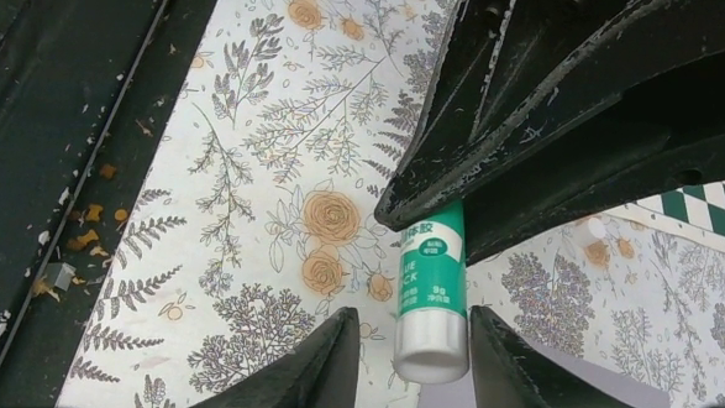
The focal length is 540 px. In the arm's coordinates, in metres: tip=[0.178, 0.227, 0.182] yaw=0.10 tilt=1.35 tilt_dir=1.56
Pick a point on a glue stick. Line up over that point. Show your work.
Glue stick: at (431, 355)
Where the gripper would land: (413, 319)
Gap right in the picture ~ -0.001 m
Gap up in the picture ~ -0.014 m
Picture right, in the arm's axes = (cos(yaw), sin(yaw)) = (cos(0.10), sin(0.10)) = (0.995, 0.100)
Picture up, in the arm's axes = (-sin(yaw), cos(yaw)) = (-0.100, 0.995)
Move = gap right * picture right + gap up * picture up = -0.001 * (0.995, 0.100) + (-0.014) * (-0.100, 0.995) = (0.000, -0.014) m
Goal = tip + move = (0.178, 0.227) + (0.000, -0.014) = (0.178, 0.213) m
Distance to move = sqrt(0.000**2 + (-0.014)**2) = 0.014 m
Lined up already (within 0.02 m)? 0.014 < 0.02, so yes
